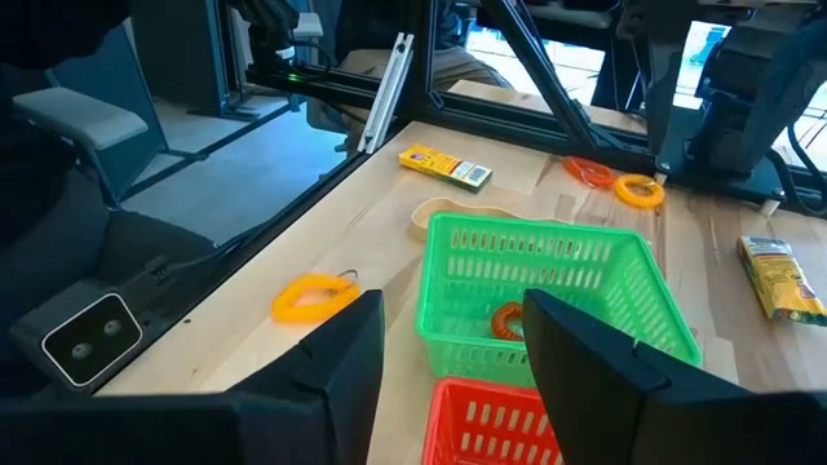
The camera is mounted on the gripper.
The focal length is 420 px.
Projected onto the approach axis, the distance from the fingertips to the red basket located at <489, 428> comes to 6.6cm.
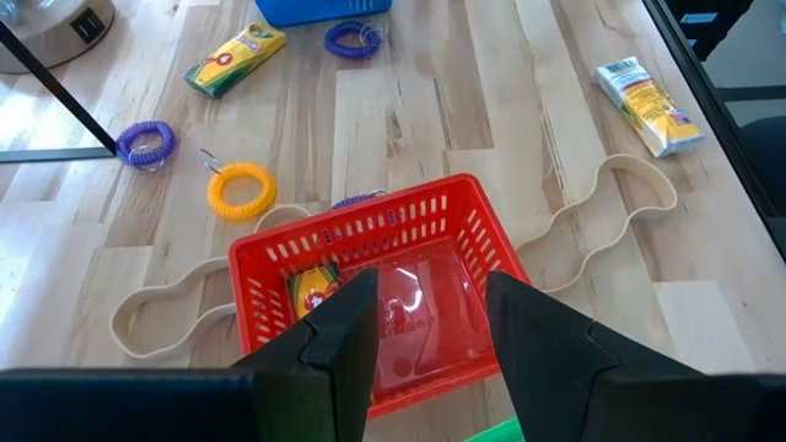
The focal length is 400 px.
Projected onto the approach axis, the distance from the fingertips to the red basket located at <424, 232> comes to 16.0cm.
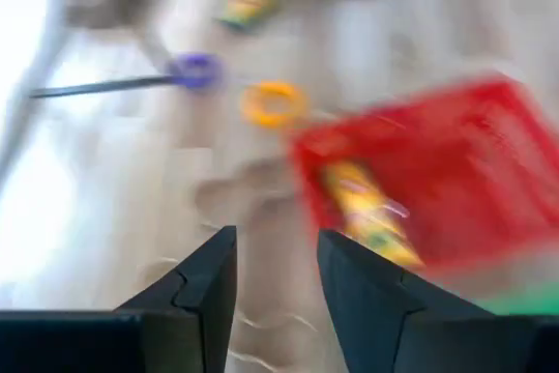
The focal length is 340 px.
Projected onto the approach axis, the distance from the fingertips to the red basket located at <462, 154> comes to 15.7cm.
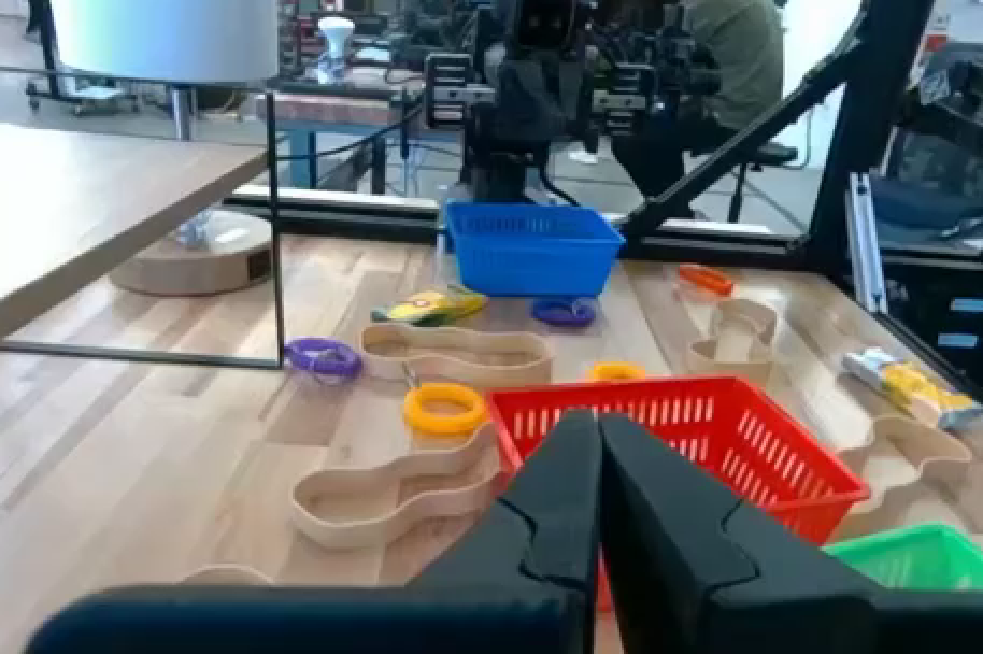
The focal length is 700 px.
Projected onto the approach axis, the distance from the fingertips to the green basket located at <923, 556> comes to 15.5cm.
